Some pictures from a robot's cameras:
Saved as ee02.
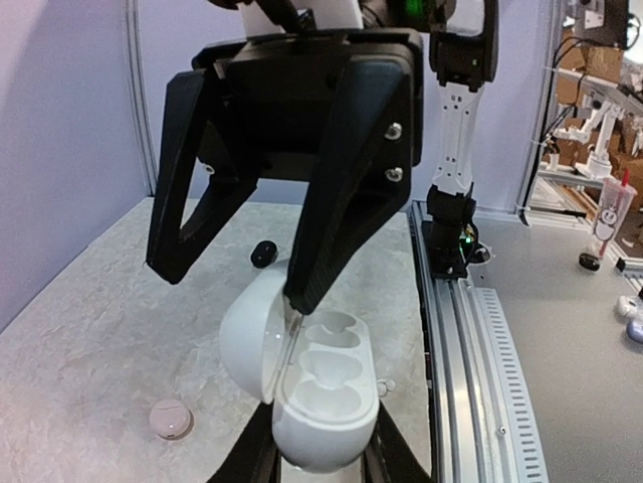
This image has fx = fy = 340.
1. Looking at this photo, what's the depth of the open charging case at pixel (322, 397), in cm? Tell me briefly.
Approximately 7.0 centimetres.
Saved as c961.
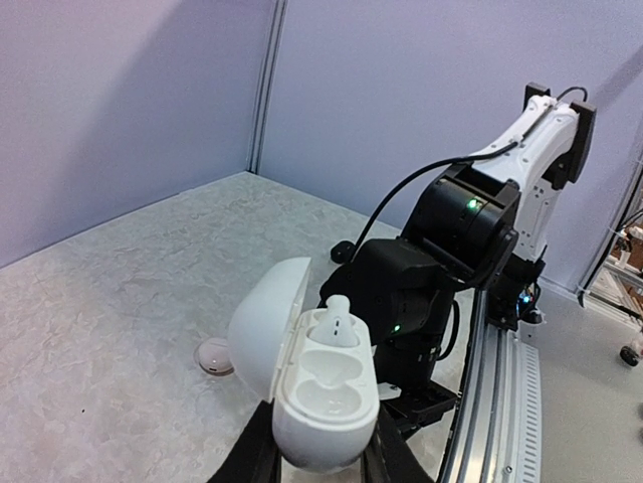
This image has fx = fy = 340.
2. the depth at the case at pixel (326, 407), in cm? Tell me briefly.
Close to 6.7 centimetres.
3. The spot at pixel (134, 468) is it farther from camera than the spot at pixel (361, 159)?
No.
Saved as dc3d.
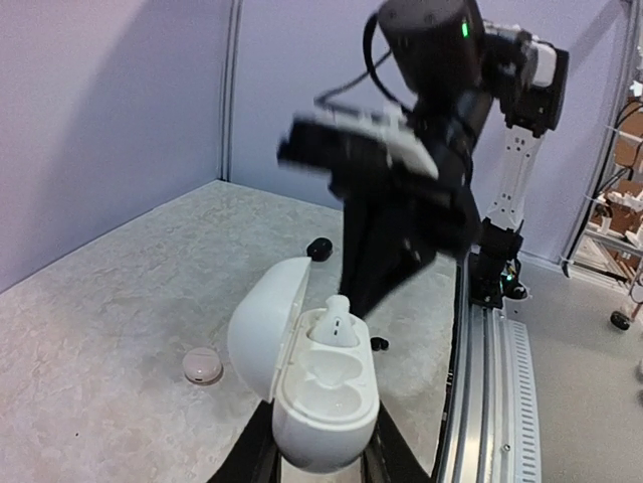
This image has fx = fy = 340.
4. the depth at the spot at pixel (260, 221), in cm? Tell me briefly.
Estimated at 77.7 centimetres.
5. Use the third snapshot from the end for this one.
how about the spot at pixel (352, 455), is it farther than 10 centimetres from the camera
No.
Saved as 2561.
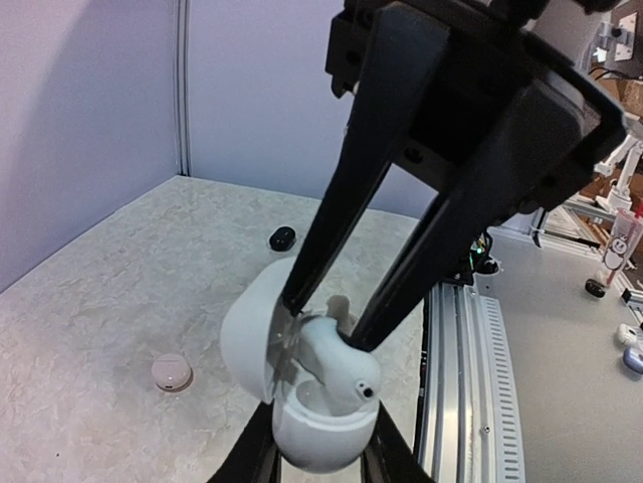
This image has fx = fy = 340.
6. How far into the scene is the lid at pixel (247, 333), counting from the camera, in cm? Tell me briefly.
6.7 centimetres or so.
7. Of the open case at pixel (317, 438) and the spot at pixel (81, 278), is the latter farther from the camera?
Yes.
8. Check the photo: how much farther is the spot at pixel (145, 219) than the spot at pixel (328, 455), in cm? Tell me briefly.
The spot at pixel (145, 219) is farther by 64.0 centimetres.
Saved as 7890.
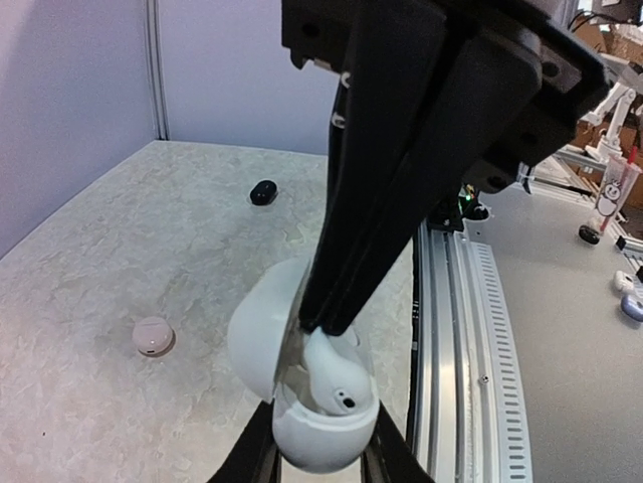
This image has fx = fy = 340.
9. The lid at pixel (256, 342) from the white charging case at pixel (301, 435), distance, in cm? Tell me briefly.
My estimate is 2.2 centimetres.
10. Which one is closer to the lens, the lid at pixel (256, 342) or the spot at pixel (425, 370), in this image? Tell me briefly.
That would be the lid at pixel (256, 342).
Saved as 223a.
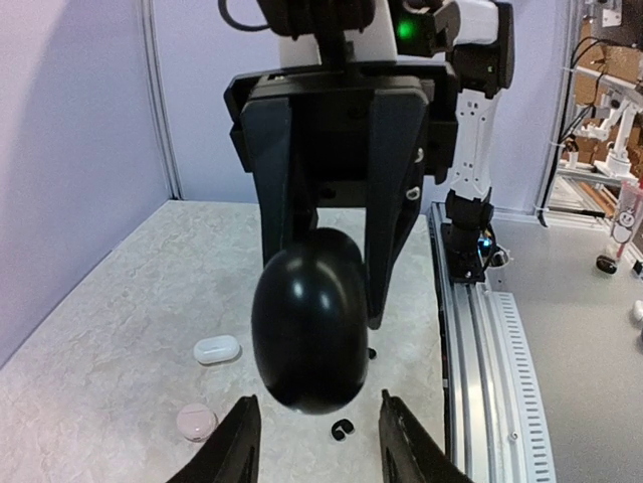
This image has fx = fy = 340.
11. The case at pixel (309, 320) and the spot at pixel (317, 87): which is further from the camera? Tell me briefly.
The more distant is the spot at pixel (317, 87).
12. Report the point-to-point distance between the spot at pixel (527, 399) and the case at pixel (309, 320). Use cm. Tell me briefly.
Roughly 45.8 centimetres in a straight line.
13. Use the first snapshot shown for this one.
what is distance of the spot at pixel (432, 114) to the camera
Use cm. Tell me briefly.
Depth: 72.4 centimetres.
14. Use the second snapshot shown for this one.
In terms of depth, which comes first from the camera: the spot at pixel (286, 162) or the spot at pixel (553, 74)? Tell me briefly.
Looks like the spot at pixel (553, 74).
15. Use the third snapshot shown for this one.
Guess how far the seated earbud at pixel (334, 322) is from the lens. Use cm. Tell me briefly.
Somewhere near 8.7 centimetres.
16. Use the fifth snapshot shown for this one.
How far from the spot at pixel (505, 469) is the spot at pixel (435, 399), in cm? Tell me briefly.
Best guess: 11.2 centimetres.
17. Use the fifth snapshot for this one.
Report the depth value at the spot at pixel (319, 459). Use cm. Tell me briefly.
The depth is 6.4 centimetres.
